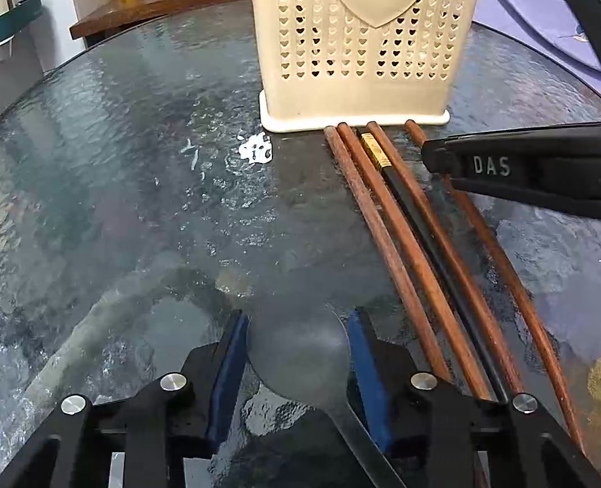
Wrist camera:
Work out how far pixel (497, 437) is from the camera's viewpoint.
That's 2.5 inches.
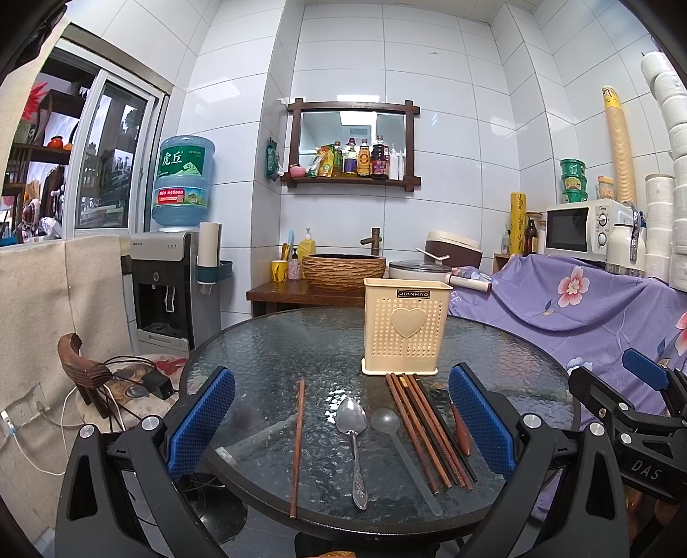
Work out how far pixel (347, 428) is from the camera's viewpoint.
That's 11.2 inches.
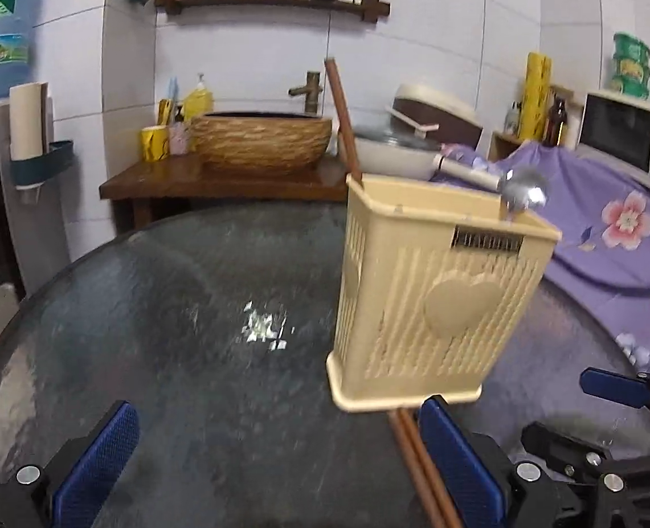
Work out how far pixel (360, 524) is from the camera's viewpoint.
That's 6.6 inches.
